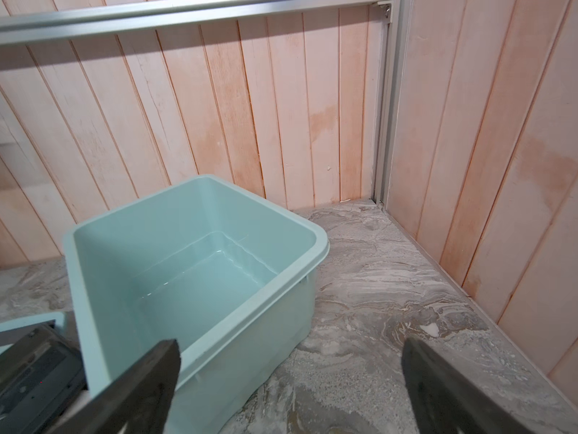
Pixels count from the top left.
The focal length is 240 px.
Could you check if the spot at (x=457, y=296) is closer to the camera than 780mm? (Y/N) Y.
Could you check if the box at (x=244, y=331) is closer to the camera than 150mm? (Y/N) N.
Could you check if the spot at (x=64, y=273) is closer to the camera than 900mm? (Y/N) Y.
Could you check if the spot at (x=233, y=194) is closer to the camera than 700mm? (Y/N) Y.
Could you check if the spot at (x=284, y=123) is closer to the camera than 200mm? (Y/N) N.
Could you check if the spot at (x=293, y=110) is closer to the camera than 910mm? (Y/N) Y.
